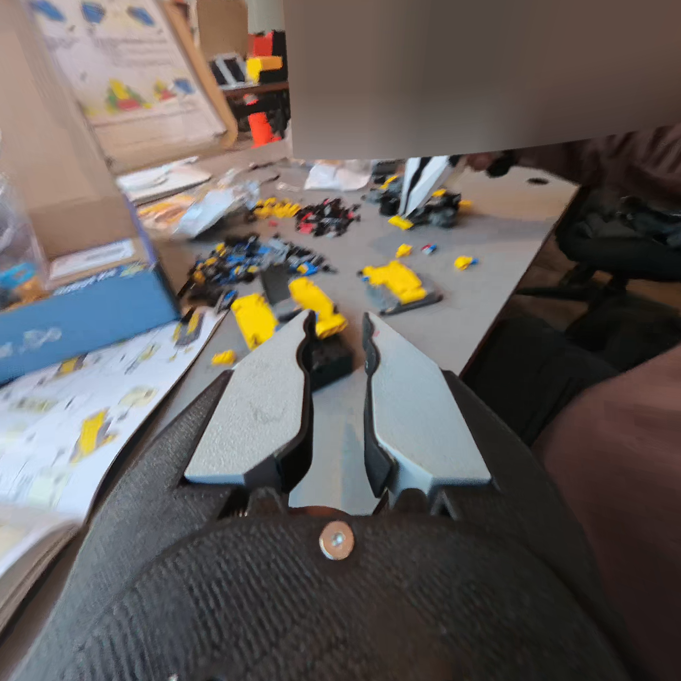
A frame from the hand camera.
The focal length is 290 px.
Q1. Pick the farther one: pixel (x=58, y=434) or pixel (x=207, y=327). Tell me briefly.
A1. Pixel (x=207, y=327), by depth.

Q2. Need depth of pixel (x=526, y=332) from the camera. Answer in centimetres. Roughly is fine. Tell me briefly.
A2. Close to 38 centimeters.

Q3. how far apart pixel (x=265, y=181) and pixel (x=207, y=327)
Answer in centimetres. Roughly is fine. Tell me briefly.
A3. Estimated: 43 centimeters.

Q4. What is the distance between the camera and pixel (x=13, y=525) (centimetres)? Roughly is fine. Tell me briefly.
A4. It's roughly 14 centimeters from the lens.

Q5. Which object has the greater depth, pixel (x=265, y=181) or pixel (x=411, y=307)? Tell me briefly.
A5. Pixel (x=265, y=181) is deeper.

